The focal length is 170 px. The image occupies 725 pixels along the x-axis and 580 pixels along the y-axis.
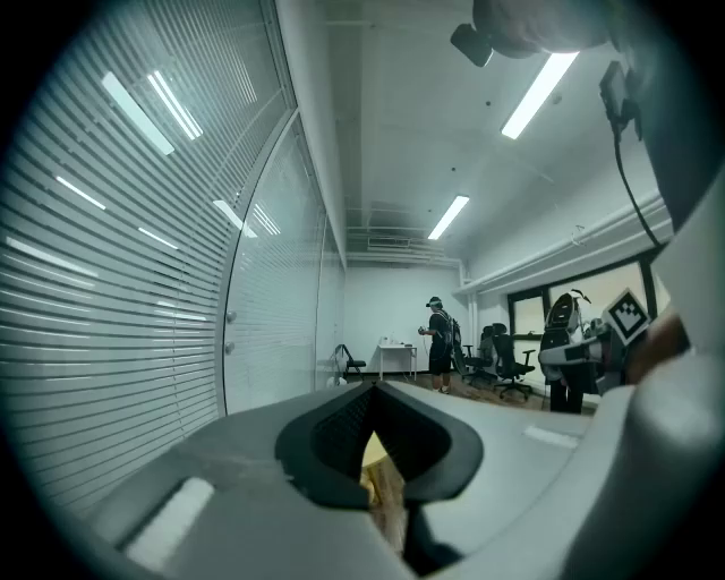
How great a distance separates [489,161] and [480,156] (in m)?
0.171

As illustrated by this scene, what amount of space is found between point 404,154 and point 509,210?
2.352m

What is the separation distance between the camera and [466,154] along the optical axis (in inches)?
72.41

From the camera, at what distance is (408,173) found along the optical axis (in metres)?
2.373

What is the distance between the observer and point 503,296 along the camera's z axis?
10.790 feet

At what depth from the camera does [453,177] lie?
7.464 ft

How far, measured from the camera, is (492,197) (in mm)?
2458

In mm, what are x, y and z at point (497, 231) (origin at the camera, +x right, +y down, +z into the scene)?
(2830, -1258, 3027)

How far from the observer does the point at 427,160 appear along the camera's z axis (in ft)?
6.813

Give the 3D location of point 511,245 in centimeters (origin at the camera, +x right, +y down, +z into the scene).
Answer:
(283.8, -87.9, 268.4)

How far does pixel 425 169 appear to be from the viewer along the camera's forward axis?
2244 mm

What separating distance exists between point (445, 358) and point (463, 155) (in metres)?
3.197

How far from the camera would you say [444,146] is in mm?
1810

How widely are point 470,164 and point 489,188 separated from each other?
655mm

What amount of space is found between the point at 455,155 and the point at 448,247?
260.8 centimetres

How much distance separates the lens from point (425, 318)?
4015mm

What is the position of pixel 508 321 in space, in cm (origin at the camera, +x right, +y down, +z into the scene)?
(321.4, 69.9, 318.2)
